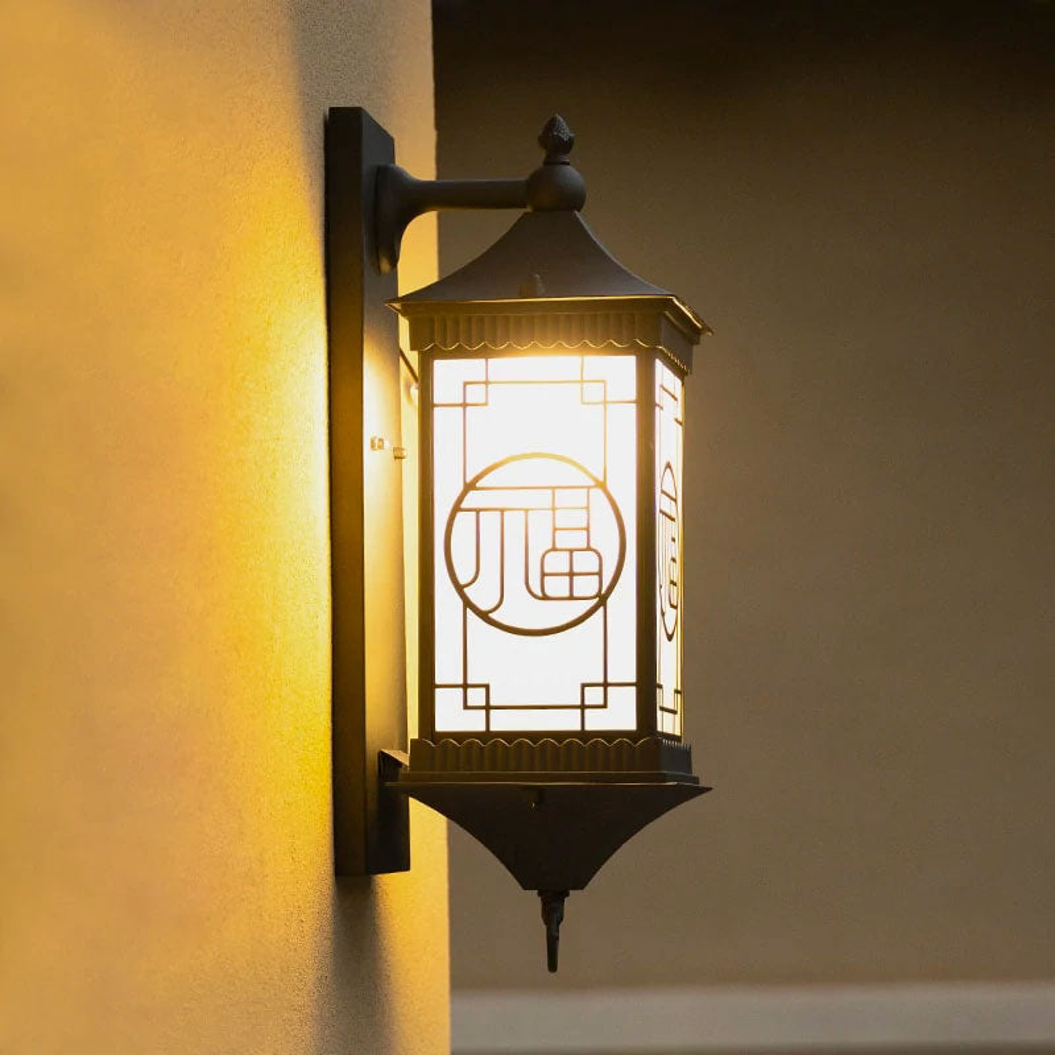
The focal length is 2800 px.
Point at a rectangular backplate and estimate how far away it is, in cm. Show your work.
Position in the image: (363, 503)
Opposite edges: (352, 107), (373, 872)
Apparent span = sqrt((373 - 352)**2 + (872 - 107)**2) = 765 px
True span ~ 47.1 cm
Depth = focal length * true span / apparent span = 2800 * 47.1 / 765 = 172.4 cm
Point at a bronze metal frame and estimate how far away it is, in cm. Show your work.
Position in the image: (471, 319)
Opposite edges: (451, 181), (550, 965)
Apparent span = sqrt((550 - 451)**2 + (965 - 181)**2) = 790 px
True span ~ 47.6 cm
Depth = focal length * true span / apparent span = 2800 * 47.6 / 790 = 168.7 cm
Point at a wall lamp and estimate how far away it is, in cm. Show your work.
Position in the image: (504, 524)
Opposite edges: (478, 181), (550, 965)
Apparent span = sqrt((550 - 478)**2 + (965 - 181)**2) = 787 px
True span ~ 46.6 cm
Depth = focal length * true span / apparent span = 2800 * 46.6 / 787 = 165.8 cm
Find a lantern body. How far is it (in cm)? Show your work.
Position in the image: (551, 509)
Opposite edges: (551, 216), (551, 766)
Apparent span = 766 - 216 = 550 px
True span ~ 32.4 cm
Depth = focal length * true span / apparent span = 2800 * 32.4 / 550 = 164.9 cm
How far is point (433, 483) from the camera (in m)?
1.67
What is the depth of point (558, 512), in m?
1.65
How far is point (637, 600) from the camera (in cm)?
163.9
